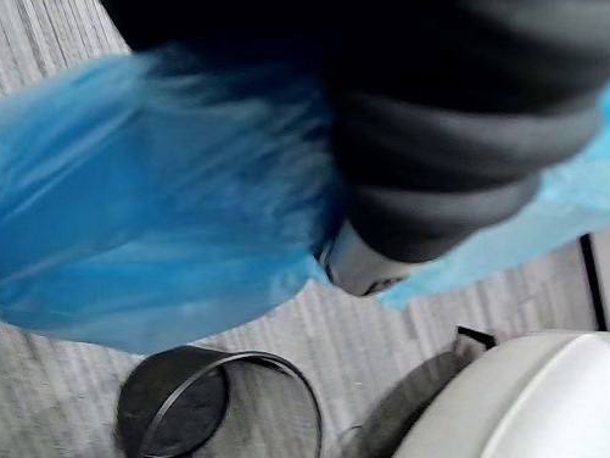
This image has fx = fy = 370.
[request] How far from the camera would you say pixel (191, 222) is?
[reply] about 9.7 centimetres
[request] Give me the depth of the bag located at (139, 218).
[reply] about 9.6 centimetres
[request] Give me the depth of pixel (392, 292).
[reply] about 9.4 centimetres
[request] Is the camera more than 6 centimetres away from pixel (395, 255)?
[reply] yes
